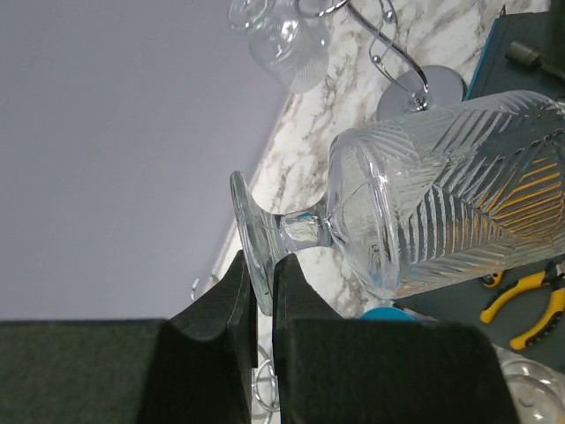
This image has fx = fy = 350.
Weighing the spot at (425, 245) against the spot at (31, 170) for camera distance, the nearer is the spot at (425, 245).
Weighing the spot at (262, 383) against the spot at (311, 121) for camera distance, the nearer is the spot at (262, 383).
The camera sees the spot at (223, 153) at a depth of 69.9 cm.
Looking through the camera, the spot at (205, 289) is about 74.7 cm away.
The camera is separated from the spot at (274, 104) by 76.6 cm.
